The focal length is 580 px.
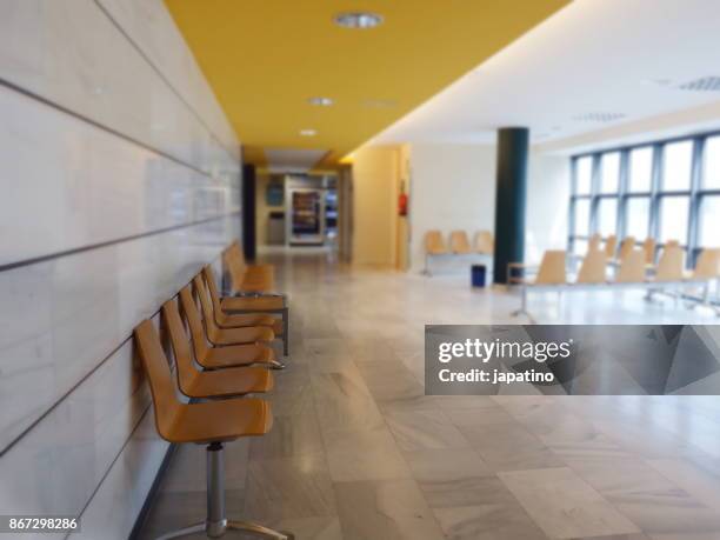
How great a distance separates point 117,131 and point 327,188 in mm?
18442

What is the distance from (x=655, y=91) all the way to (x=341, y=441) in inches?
238

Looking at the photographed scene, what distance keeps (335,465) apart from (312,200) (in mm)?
17602

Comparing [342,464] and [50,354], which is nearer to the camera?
[50,354]

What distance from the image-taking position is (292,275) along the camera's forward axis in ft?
38.3

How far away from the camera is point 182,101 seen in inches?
157

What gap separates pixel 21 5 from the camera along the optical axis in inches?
57.1

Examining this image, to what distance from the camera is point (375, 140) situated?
40.6 feet

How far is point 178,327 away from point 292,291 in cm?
647

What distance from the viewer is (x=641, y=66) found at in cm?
588

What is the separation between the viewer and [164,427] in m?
2.39

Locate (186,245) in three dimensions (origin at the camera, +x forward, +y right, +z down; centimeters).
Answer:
(395, -118, -17)

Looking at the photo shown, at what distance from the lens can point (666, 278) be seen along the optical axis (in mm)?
7996

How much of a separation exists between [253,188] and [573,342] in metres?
12.4

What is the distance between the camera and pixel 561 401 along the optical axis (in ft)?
14.2

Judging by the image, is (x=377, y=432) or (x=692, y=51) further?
(x=692, y=51)

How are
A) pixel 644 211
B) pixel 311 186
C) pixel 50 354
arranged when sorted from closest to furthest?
pixel 50 354
pixel 644 211
pixel 311 186

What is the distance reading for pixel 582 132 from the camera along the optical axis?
35.9ft

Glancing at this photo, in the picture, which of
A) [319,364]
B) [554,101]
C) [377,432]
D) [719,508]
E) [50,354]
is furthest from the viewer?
[554,101]

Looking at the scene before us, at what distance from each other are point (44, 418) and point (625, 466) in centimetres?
291

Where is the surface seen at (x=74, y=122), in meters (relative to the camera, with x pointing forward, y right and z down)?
(1.82, -0.89, -0.46)

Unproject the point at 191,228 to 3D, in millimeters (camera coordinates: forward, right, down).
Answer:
(4219, -1221, -298)

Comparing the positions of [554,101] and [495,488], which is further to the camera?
[554,101]
